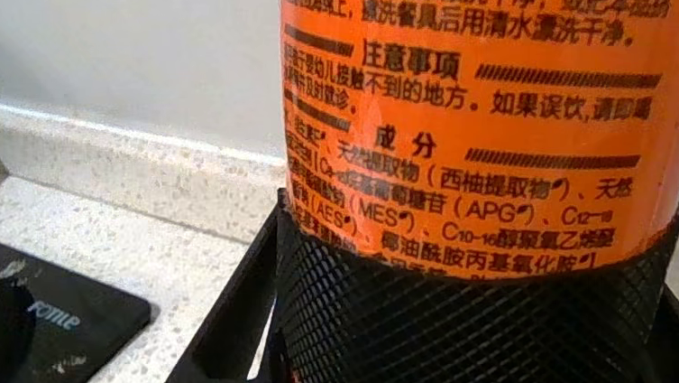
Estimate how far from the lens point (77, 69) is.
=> 328 mm or so.
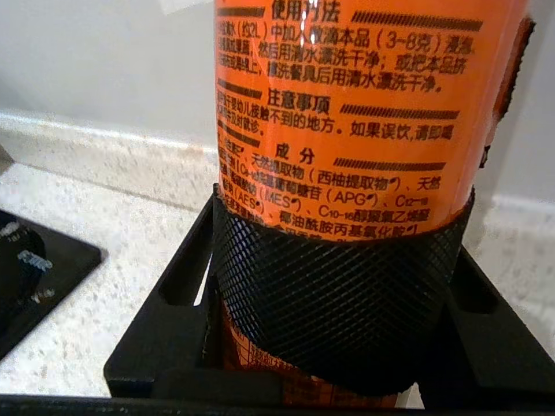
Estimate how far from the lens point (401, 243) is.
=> 64 mm or so.
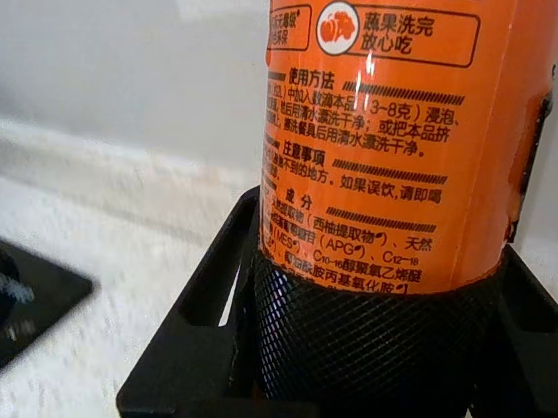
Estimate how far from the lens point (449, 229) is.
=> 68 mm or so.
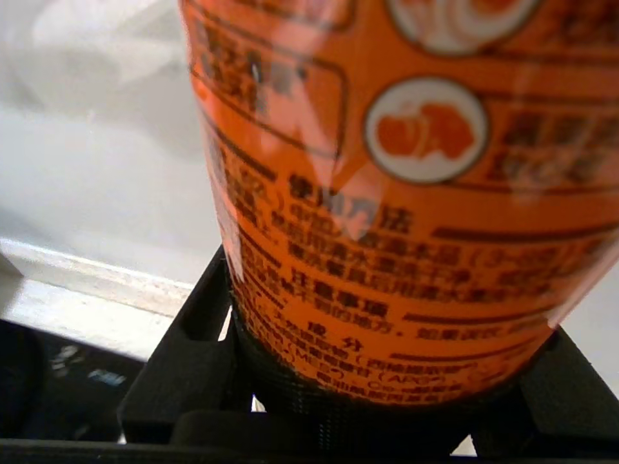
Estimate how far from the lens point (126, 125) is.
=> 296 mm or so.
